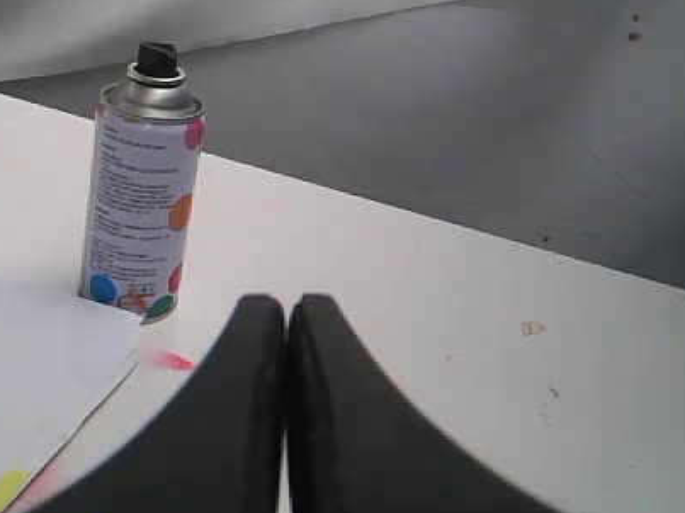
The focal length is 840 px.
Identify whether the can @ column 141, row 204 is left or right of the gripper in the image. Left
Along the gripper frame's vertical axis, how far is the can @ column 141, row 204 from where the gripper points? Down: 10.6 cm
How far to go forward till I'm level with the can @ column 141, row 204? 32.3 cm
